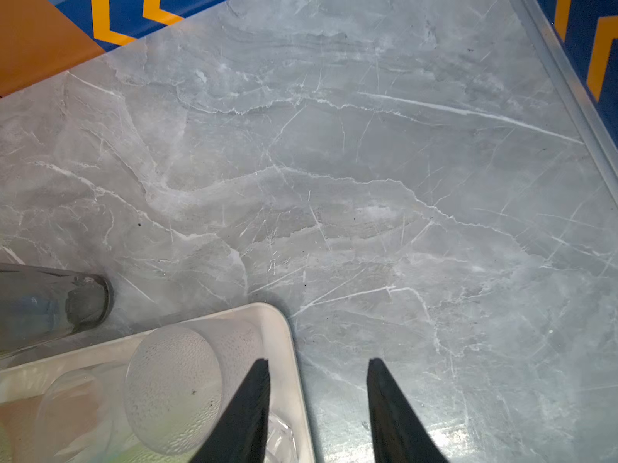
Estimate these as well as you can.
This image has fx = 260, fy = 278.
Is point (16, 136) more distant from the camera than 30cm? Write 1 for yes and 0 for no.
1

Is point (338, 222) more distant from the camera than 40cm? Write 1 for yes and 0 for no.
0

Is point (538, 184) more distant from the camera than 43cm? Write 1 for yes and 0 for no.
0

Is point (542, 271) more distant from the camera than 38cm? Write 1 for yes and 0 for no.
0

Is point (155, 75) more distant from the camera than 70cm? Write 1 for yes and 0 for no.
0

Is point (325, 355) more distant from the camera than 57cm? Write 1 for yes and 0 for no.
0

